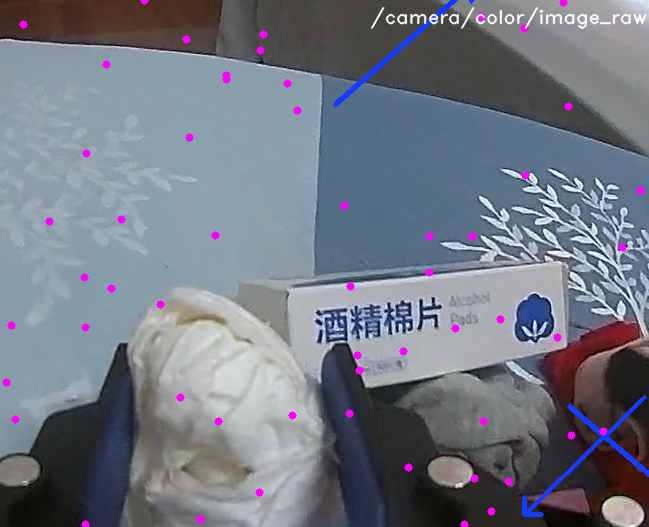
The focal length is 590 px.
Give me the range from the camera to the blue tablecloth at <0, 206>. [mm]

240mm.

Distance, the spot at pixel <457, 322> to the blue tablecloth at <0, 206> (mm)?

203mm.

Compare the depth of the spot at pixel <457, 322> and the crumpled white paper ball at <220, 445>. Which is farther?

The spot at pixel <457, 322>.

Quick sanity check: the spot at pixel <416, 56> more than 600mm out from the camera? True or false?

True.

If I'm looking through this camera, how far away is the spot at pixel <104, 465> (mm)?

81mm.

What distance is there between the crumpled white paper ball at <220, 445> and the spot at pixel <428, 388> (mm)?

83mm.

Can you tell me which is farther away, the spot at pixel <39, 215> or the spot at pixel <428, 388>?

The spot at pixel <39, 215>.

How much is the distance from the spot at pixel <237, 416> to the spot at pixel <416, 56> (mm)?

958mm.

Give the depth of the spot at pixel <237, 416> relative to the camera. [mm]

98mm.

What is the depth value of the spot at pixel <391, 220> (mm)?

290mm.

